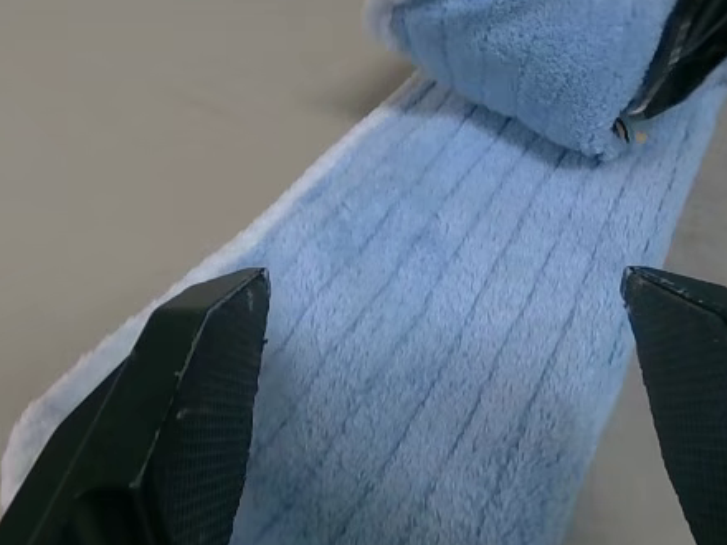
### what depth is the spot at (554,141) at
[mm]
204 millimeters

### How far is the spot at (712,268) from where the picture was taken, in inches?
8 inches

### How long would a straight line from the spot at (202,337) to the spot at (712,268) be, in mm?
172 millimeters

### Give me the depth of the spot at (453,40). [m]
0.19 meters

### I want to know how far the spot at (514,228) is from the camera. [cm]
18 centimeters

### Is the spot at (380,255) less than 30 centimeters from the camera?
yes

